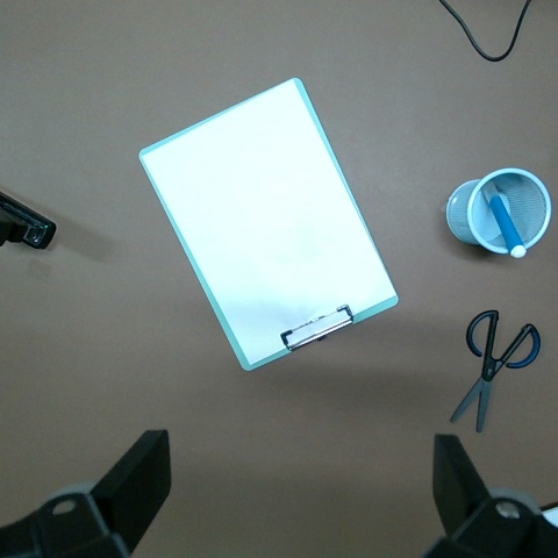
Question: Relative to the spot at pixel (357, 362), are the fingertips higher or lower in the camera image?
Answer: In the camera image, the fingertips appear lower than the spot at pixel (357, 362).

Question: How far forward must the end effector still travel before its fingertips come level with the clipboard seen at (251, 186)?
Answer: 0.416 m from the fingertips.

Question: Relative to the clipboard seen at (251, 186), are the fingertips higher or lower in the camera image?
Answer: The fingertips are lower in the camera image.

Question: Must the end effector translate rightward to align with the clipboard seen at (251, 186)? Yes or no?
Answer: no

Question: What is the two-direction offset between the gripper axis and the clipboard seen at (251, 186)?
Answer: Shift 0.090 m left and 0.131 m up.

